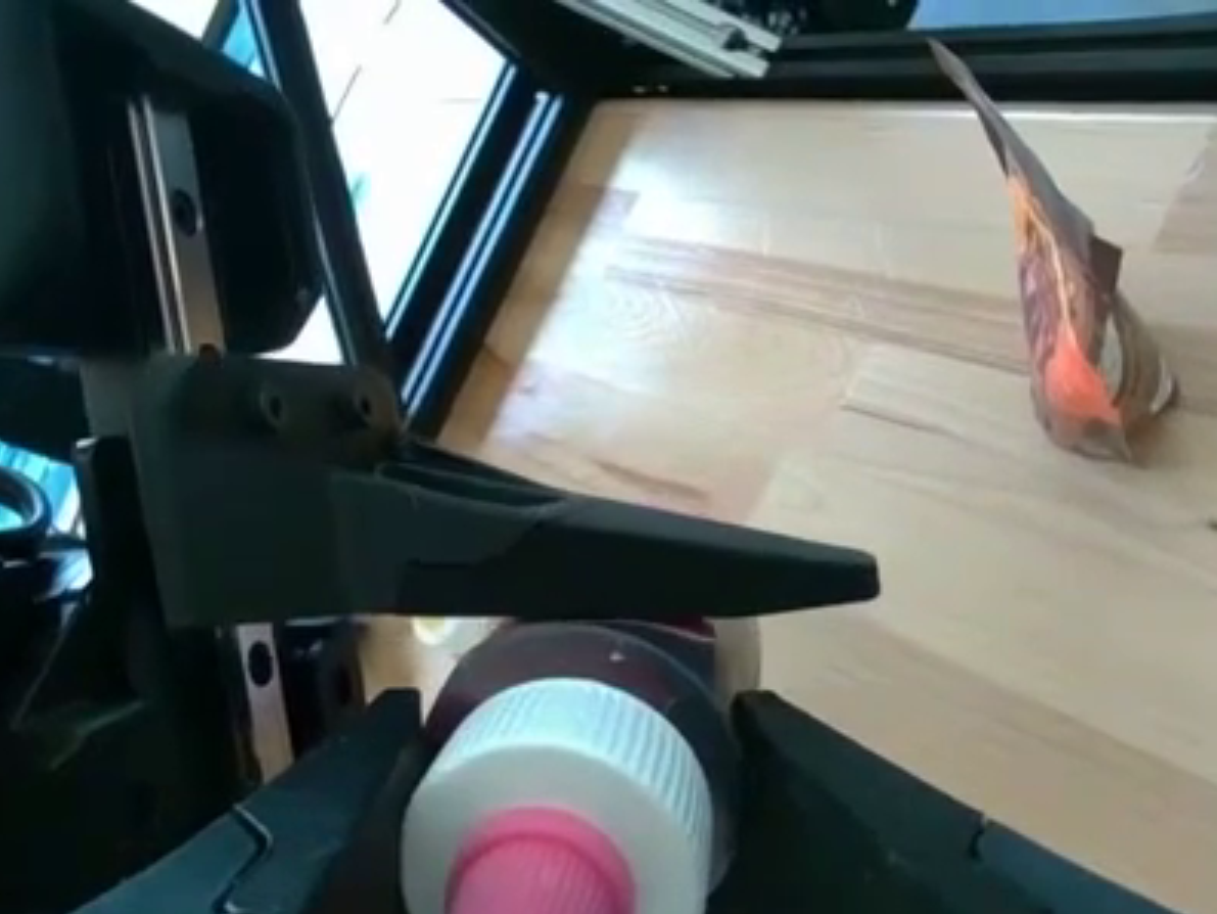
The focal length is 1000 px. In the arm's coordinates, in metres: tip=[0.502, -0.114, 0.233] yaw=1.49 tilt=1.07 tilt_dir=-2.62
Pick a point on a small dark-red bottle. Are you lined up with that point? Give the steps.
Small dark-red bottle: pixel (568, 682)
Going straight down, the gripper lands at: (569, 734)
Gap right in the picture ≈ 0.013 m
Gap up in the picture ≈ -0.001 m
Picture right, in the arm's axes = (cos(yaw), sin(yaw)) = (cos(1.49), sin(1.49)) = (0.081, 0.997)
Picture up, in the arm's axes = (-sin(yaw), cos(yaw)) = (-0.997, 0.081)
Move = gap right × picture right + gap up × picture up = 0.013 × (0.081, 0.997) + (-0.001) × (-0.997, 0.081) = (0.002, 0.013) m
Target = tip + move = (0.502, -0.114) + (0.002, 0.013) = (0.504, -0.101) m
Distance to move = √(0.002² + 0.013²) = 0.013 m
Lined up (within 0.02 m)? 0.013 < 0.02, so yes
